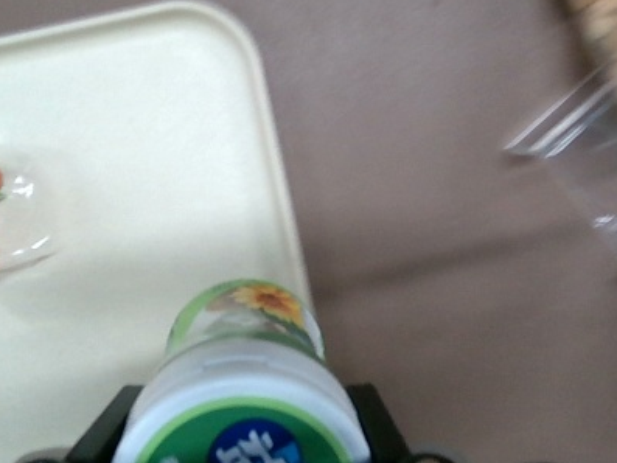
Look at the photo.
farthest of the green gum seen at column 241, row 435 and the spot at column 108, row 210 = the spot at column 108, row 210
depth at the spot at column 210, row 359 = 12.5 cm
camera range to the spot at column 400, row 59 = 26.8 cm
